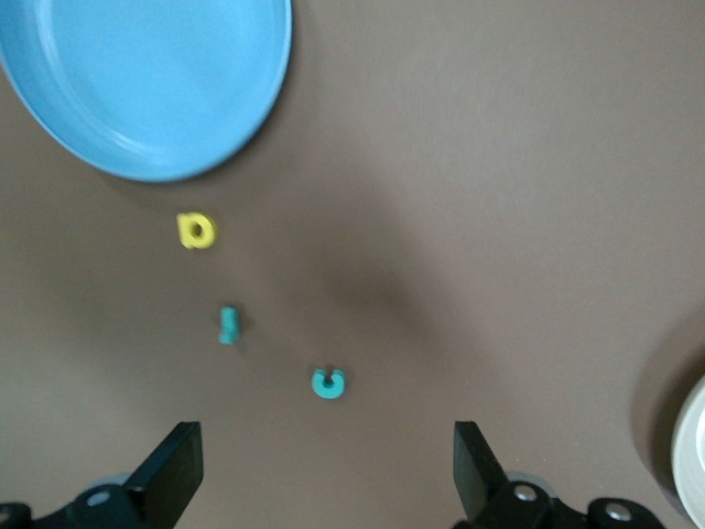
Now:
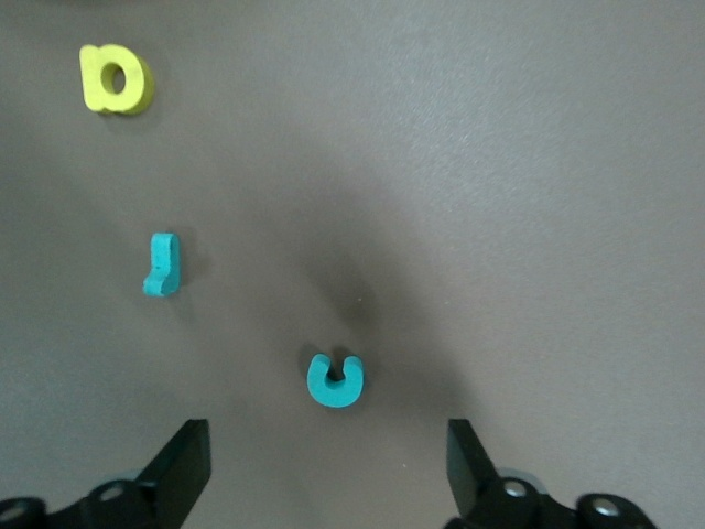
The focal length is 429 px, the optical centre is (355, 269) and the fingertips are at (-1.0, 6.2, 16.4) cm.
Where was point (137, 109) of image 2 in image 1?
[210, 244]
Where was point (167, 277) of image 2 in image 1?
[232, 332]
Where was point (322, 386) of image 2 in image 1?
[321, 387]
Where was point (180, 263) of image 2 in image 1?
[238, 323]
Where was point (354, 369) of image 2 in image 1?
[337, 377]
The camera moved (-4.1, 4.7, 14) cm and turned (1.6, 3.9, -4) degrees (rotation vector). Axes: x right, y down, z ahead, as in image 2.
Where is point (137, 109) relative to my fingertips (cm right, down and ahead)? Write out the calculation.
Same point in image 1: (210, 244)
Lens distortion: small
Corrected for the turn = (210, 244) rotated by (-1.6, -3.9, 4) degrees = (179, 244)
Shift in y = 244 - 109 = 135 px
Pixels from centre = 244 - 269 = -25 px
Depth = (focal length * move down - pixels from centre * move ahead) / shift = (429 * 4.7 - (-25) * 14) / 135 = (2016.3 - (-350)) / 135 = 2366.3 / 135 = 17.5 cm
Right of the camera: about -9.0 cm
Down from the camera: about -6.6 cm
Offset = (right, down, depth) - fingertips = (-9.0, -6.6, 17.5) - (-1.0, 6.2, 16.4) = (-8.0, -12.8, 1.1) cm
Between the fingers? no
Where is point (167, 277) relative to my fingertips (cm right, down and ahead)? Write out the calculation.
Same point in image 1: (232, 332)
Lens distortion: small
Corrected for the turn = (232, 332) rotated by (-1.6, -3.9, 4) degrees = (194, 336)
Shift in y = 336 - 277 = 59 px
Pixels from centre = 336 - 269 = 67 px
Depth = (focal length * move down - pixels from centre * move ahead) / shift = (429 * 4.7 - 67 * 14) / 59 = (2016.3 - 938) / 59 = 1078.3 / 59 = 18.3 cm
Right of the camera = (x - centre x) * depth / focal length = (167 - 355) * 18.3 / 429 = -8.0 cm
Down from the camera = (y - centre y) * depth / focal length = (277 - 269) * 18.3 / 429 = 0.3 cm
Offset = (right, down, depth) - fingertips = (-8.0, 0.3, 18.3) - (-1.0, 6.2, 16.4) = (-7.0, -5.9, 1.9) cm
Between the fingers? no
